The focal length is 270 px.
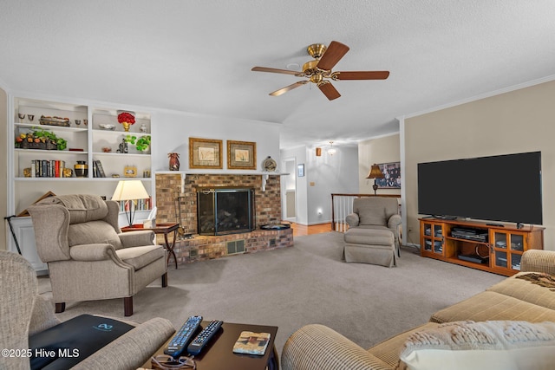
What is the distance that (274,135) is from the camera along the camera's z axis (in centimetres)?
521

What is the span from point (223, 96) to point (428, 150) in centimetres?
333

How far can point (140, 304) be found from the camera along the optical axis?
2.53 meters

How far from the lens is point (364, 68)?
2.76 metres

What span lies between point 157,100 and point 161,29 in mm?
1893

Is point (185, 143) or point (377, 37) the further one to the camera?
point (185, 143)

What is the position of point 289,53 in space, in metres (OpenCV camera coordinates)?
(0.11, -1.20, 2.44)

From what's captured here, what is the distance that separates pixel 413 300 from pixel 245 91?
2.98 metres

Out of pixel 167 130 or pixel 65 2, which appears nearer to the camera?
pixel 65 2

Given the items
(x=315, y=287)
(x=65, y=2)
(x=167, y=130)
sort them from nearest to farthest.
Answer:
1. (x=65, y=2)
2. (x=315, y=287)
3. (x=167, y=130)

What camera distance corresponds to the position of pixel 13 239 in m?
3.36

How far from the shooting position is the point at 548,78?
10.2 ft

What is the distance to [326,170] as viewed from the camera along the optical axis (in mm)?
7980

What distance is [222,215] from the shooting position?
4504 millimetres

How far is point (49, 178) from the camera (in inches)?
140

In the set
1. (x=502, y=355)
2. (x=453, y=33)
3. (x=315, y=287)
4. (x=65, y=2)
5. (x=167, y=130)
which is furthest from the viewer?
(x=167, y=130)

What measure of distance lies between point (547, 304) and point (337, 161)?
6.87 meters

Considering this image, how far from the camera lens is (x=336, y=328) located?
203cm

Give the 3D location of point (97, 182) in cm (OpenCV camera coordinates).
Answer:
(-266, -4, 397)

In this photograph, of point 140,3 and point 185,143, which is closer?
point 140,3

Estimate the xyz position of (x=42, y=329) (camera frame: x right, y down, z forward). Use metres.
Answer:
(-1.04, 0.64, 1.19)

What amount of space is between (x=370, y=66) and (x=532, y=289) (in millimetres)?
2235

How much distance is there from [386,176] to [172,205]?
484 cm
